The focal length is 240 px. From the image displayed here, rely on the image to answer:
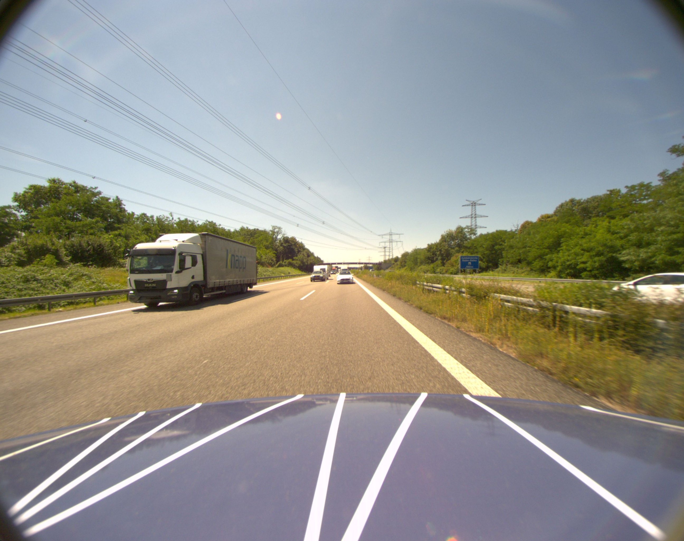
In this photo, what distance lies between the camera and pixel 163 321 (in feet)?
28.5

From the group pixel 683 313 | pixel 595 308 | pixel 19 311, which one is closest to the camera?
pixel 683 313

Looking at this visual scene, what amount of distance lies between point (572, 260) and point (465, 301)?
34.9 metres

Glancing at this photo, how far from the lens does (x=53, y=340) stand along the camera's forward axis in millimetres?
6401

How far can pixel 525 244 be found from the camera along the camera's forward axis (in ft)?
154

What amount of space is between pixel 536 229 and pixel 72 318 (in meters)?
63.5

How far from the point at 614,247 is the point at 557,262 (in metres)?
6.55

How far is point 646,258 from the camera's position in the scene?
74.0ft

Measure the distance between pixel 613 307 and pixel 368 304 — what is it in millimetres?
7991

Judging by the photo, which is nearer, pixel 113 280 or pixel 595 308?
pixel 595 308

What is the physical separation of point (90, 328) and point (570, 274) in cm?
4528

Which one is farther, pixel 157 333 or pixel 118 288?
pixel 118 288

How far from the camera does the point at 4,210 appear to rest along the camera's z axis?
34.7m

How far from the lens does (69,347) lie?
580cm

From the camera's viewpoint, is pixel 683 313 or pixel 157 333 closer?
pixel 683 313

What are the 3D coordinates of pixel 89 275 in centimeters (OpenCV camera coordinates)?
(-1809, 19, 1713)

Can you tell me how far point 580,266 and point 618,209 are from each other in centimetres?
2498

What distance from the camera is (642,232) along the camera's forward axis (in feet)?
85.0

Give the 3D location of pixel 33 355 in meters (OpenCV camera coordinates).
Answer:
(-6.79, 1.80, 5.27)

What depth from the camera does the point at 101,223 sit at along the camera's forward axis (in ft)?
133

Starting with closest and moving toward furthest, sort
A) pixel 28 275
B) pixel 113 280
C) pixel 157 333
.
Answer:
1. pixel 157 333
2. pixel 28 275
3. pixel 113 280

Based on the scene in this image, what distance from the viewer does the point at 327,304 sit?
1170 cm

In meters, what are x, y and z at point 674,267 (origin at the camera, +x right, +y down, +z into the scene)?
(29.64, -0.54, 21.50)
